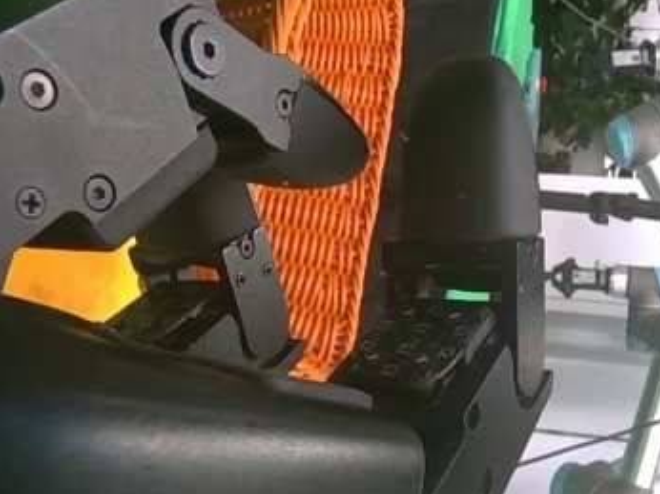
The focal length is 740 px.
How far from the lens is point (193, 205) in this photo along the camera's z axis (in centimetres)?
16.6

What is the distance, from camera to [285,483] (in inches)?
3.42

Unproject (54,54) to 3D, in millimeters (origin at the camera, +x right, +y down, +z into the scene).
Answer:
(-35, -24, 100)

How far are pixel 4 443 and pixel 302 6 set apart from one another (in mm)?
283

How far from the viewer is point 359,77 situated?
19.81 inches

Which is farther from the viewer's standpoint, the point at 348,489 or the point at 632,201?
the point at 632,201

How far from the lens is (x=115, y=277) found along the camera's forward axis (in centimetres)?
31.9

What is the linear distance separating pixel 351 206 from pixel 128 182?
366mm

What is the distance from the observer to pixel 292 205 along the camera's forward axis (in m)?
0.470

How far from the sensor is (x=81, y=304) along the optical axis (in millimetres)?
301

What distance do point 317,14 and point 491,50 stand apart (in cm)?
61.8

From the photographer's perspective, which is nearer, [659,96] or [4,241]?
[4,241]

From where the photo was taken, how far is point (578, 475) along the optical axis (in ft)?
4.910

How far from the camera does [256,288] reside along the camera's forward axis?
0.180 meters

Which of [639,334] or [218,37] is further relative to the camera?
[639,334]

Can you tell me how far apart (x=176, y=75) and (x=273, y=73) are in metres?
0.024

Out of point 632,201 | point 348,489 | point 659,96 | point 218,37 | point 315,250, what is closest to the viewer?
point 348,489

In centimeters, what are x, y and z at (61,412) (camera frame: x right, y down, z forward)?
(-2.4, 1.5, 7.2)

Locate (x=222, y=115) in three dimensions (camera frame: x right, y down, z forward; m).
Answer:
(-0.018, -0.022, 0.129)

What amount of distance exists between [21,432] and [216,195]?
10.2cm

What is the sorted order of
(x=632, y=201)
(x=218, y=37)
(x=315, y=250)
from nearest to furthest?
1. (x=218, y=37)
2. (x=315, y=250)
3. (x=632, y=201)

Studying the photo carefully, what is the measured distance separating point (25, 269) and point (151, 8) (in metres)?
0.186

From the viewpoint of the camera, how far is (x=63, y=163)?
0.102m
